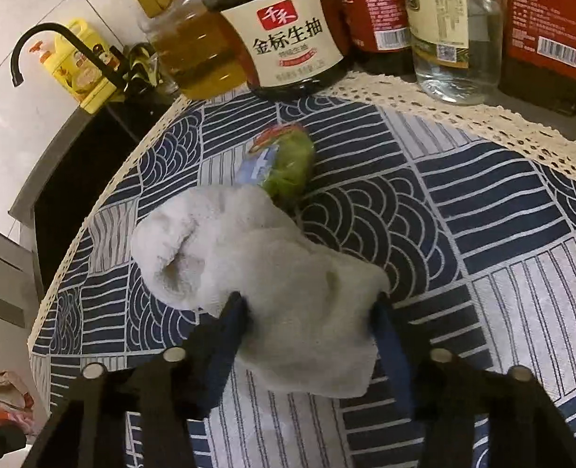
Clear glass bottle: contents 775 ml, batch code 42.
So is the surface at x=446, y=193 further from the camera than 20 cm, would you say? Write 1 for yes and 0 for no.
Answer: 0
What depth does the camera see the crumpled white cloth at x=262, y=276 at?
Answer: 10.2 cm.
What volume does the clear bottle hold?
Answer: 775 ml
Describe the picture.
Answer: A crumpled pale cloth lies on a dark blue patterned tablecloth in front of a gripper, with a small green item and several jars and bottles behind it.
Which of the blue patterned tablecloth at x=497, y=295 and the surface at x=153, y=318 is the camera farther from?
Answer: The surface at x=153, y=318.
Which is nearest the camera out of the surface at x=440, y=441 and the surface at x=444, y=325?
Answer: The surface at x=440, y=441.
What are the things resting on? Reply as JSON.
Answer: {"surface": "table covered with a patterned cloth"}
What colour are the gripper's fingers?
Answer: The gripper's fingers are black.
